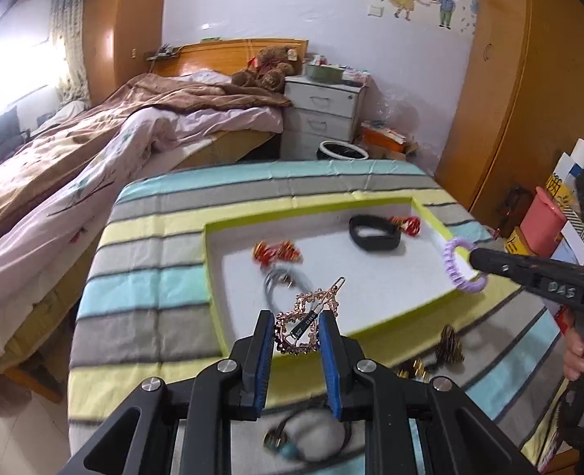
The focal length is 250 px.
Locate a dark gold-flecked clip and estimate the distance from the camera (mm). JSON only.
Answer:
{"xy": [449, 345], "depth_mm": 175}

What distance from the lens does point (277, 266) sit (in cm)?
25.1

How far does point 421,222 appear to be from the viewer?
0.32m

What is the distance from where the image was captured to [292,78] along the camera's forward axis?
3.776ft

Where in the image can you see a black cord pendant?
[297, 449]

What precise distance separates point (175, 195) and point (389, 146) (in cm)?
139.6

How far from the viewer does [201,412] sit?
0.167 feet

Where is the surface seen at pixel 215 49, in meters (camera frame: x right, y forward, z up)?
(-0.598, 1.490, 1.470)

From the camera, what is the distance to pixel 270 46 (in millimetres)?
1236

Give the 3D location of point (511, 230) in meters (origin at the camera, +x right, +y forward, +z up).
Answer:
(0.949, 0.784, 0.049)

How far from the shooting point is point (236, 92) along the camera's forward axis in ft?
3.85

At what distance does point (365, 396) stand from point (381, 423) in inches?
0.61

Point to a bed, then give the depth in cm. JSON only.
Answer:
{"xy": [96, 138], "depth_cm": 65.3}

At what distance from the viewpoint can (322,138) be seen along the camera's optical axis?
1296 mm

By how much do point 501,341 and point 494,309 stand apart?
4.7 centimetres

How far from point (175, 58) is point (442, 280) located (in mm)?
2410

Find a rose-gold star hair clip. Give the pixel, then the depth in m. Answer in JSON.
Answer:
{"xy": [306, 321], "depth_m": 0.127}

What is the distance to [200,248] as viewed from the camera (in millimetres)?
264

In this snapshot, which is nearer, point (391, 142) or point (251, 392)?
point (251, 392)

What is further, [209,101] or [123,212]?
[209,101]

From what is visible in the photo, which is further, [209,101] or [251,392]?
[209,101]
